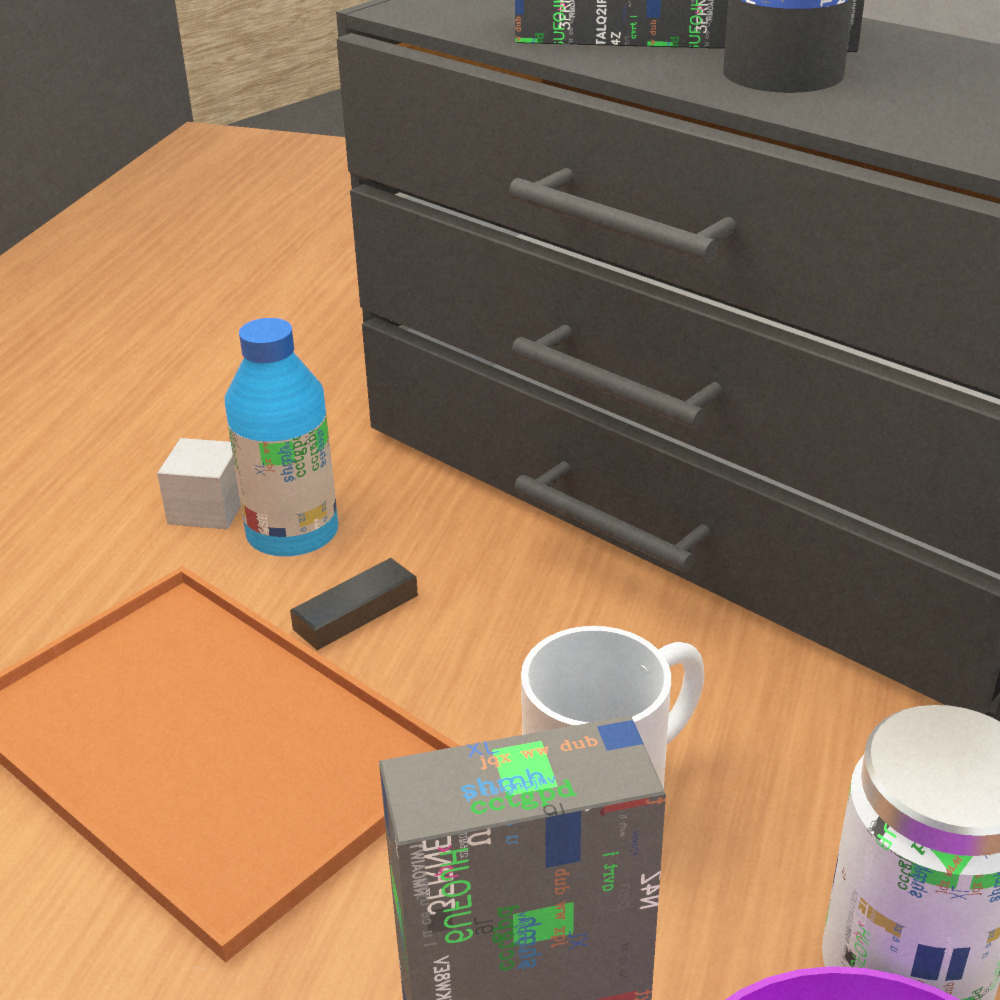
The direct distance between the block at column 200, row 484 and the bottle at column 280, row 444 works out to 81mm.
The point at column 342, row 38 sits 788mm from the camera.
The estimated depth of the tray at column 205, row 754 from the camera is 702mm.
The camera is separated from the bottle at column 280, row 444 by 795mm.
